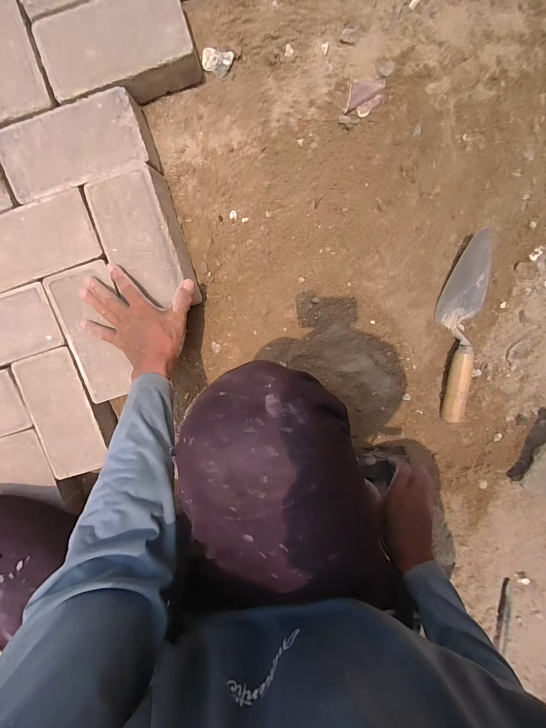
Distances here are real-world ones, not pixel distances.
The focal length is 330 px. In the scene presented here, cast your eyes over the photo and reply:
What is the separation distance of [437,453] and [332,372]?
247mm

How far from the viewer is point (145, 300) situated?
1.564ft

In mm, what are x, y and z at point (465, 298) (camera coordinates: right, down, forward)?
(321, -110, 543)

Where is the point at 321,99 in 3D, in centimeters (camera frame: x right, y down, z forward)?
(7.7, -42.2, 51.9)

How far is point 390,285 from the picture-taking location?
53.5 centimetres

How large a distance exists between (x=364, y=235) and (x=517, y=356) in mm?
331

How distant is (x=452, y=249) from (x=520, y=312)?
0.546 ft

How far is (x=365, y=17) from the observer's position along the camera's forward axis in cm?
49.6

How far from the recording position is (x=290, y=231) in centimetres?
54.2

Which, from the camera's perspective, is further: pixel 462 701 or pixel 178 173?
pixel 178 173

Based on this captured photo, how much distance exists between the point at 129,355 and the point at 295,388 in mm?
328

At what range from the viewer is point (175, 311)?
0.478 meters

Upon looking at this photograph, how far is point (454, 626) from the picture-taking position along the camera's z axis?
40.8 cm

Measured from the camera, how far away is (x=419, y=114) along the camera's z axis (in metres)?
0.515

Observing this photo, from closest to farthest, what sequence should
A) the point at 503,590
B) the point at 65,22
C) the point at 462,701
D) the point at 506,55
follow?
the point at 462,701 → the point at 65,22 → the point at 506,55 → the point at 503,590

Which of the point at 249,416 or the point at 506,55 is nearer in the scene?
the point at 249,416

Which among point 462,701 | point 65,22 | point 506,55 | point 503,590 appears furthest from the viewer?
point 503,590

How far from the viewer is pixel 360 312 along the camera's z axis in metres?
0.559

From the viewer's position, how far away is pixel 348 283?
54.8cm

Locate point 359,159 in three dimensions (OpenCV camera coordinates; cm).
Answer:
(13.9, -32.9, 52.2)

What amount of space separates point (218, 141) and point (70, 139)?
0.215 m

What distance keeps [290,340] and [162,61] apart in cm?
44.2

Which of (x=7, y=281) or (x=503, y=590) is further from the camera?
(x=503, y=590)
